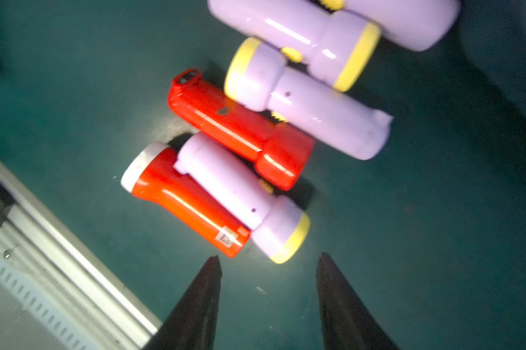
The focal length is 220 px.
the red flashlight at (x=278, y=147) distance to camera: 6.5 inches
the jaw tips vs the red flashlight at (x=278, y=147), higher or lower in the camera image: lower
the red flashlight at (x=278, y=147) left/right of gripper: right
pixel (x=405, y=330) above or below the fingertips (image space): below
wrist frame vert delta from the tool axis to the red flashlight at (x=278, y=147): up: 0.7 inches
